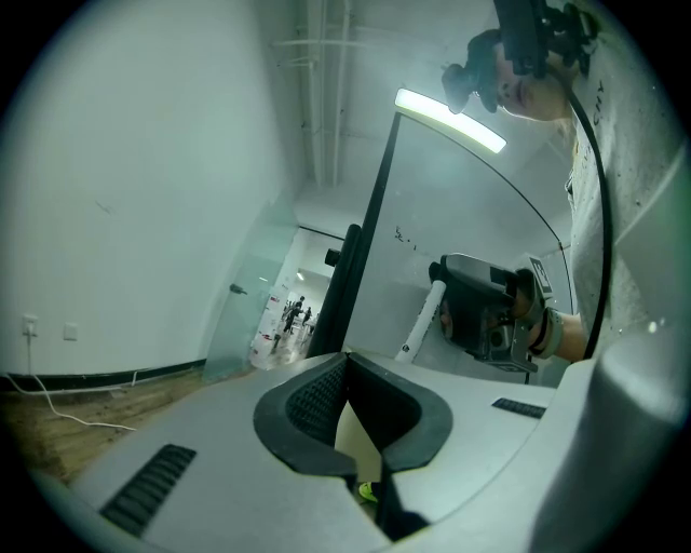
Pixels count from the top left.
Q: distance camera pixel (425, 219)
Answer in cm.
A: 29.9 cm.
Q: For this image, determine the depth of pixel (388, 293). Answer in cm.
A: 24.4 cm.
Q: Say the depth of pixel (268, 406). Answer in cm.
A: 4.8 cm.
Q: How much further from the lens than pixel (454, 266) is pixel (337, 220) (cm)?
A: 264.3 cm.
